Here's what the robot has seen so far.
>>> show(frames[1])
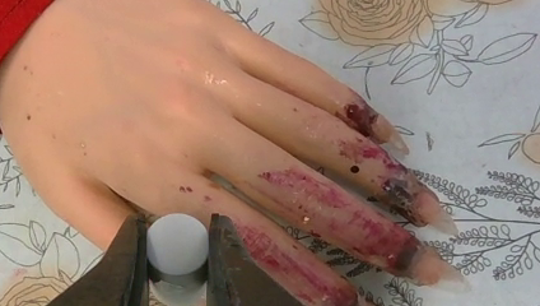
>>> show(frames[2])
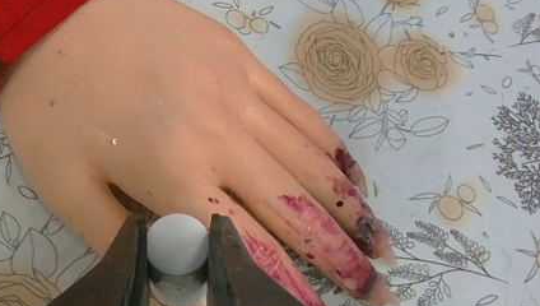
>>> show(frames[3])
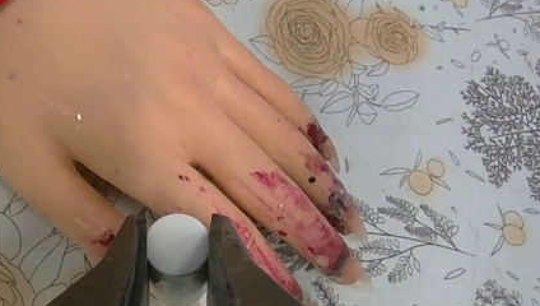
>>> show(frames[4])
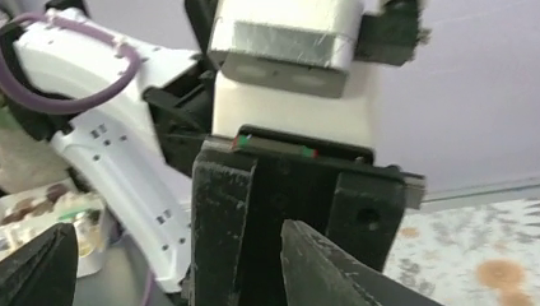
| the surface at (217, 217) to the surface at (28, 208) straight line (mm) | 924 |
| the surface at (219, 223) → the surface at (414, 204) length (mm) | 68 |
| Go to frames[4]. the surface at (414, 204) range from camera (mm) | 201 |
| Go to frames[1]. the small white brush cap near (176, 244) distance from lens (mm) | 126 |
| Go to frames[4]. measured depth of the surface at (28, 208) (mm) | 999 |
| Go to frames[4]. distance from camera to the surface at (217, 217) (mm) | 193 |
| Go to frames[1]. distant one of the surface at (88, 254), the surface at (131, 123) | surface at (88, 254) |
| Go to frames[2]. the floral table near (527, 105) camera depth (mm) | 279 |
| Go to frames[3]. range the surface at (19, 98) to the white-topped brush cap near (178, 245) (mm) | 69 |
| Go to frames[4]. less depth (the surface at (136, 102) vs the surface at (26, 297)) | surface at (26, 297) |
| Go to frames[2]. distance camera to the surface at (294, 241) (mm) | 186 |
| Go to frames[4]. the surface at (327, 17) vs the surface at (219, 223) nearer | surface at (327, 17) |
